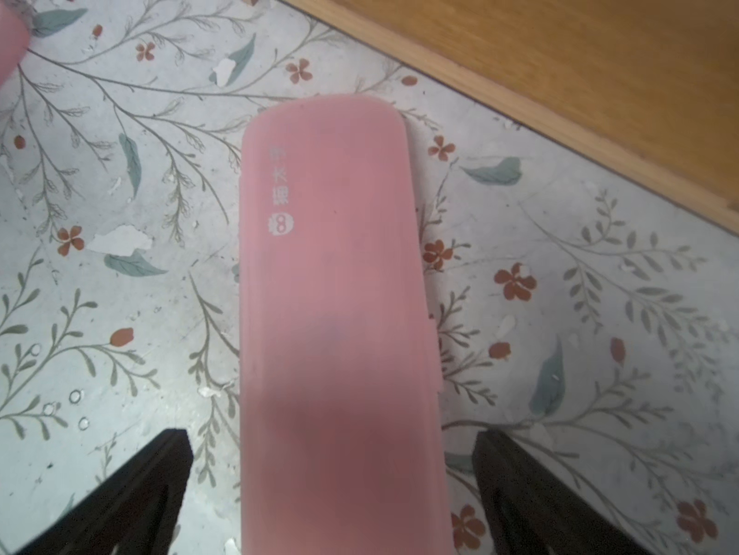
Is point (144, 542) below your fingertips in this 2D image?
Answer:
Yes.
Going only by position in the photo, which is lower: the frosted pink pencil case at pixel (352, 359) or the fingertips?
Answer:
The fingertips are lower in the photo.
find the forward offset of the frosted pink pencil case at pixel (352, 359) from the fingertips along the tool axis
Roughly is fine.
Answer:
Roughly 4 cm ahead of the tips.
